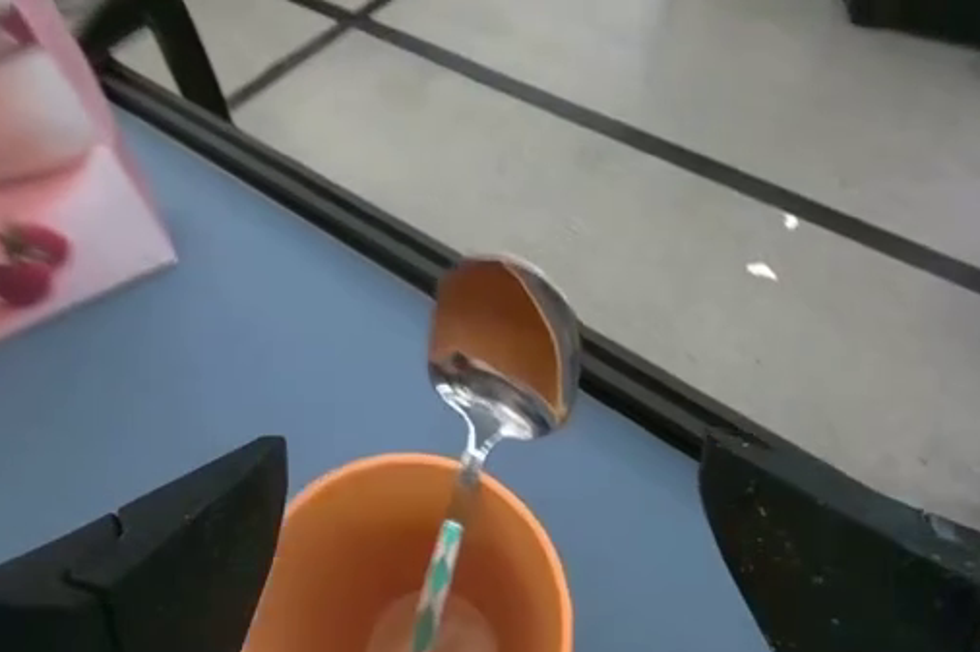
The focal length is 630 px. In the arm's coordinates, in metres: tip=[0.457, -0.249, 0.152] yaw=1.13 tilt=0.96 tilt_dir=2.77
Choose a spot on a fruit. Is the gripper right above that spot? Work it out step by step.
Fruit: pixel (22, 279)
Where the gripper would land: (496, 563)
Offset right in the picture ~ -0.218 m
Offset up in the picture ~ 0.149 m
Picture right, in the arm's axes = (cos(yaw), sin(yaw)) = (cos(1.13), sin(1.13)) = (0.427, 0.904)
Picture up, in the arm's axes = (-sin(yaw), cos(yaw)) = (-0.904, 0.427)
Move = offset right * picture right + offset up * picture up = -0.218 * (0.427, 0.904) + 0.149 * (-0.904, 0.427) = (-0.228, -0.133) m
Target = tip + move = (0.457, -0.249) + (-0.228, -0.133) = (0.229, -0.382) m
Distance to move = sqrt((-0.228)**2 + (-0.133)**2) = 0.264 m
Lined up (within 0.02 m)? 0.264 >= 0.02, so no
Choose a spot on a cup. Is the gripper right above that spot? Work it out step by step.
Cup: pixel (326, 647)
Where the gripper would land: (496, 563)
Offset right in the picture ~ -0.050 m
Offset up in the picture ~ -0.016 m
Picture right, in the arm's axes = (cos(yaw), sin(yaw)) = (cos(1.13), sin(1.13)) = (0.427, 0.904)
Picture up, in the arm's axes = (-sin(yaw), cos(yaw)) = (-0.904, 0.427)
Move = offset right * picture right + offset up * picture up = -0.050 * (0.427, 0.904) + (-0.016) * (-0.904, 0.427) = (-0.007, -0.052) m
Target = tip + move = (0.457, -0.249) + (-0.007, -0.052) = (0.450, -0.301) m
Distance to move = sqrt((-0.007)**2 + (-0.052)**2) = 0.052 m
Lined up (within 0.02 m)? 0.052 >= 0.02, so no
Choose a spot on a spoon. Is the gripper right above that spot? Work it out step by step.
Spoon: pixel (502, 347)
Where the gripper would land: (496, 563)
Offset right in the picture ~ 0.004 m
Offset up in the picture ~ 0.029 m
Picture right, in the arm's axes = (cos(yaw), sin(yaw)) = (cos(1.13), sin(1.13)) = (0.427, 0.904)
Picture up, in the arm's axes = (-sin(yaw), cos(yaw)) = (-0.904, 0.427)
Move = offset right * picture right + offset up * picture up = 0.004 * (0.427, 0.904) + 0.029 * (-0.904, 0.427) = (-0.025, 0.016) m
Target = tip + move = (0.457, -0.249) + (-0.025, 0.016) = (0.432, -0.233) m
Distance to move = sqrt((-0.025)**2 + 0.016**2) = 0.030 m
Lined up (within 0.02 m)? 0.030 >= 0.02, so no
